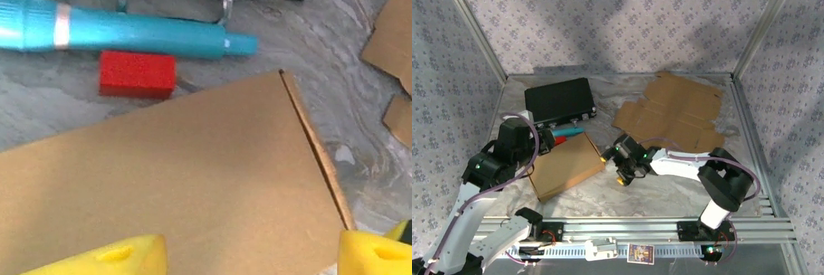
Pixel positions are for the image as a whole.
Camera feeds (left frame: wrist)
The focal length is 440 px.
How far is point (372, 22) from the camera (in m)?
0.495
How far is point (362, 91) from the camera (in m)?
0.460
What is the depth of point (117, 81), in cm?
34.8
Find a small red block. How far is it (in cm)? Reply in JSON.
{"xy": [136, 74], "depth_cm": 35.5}
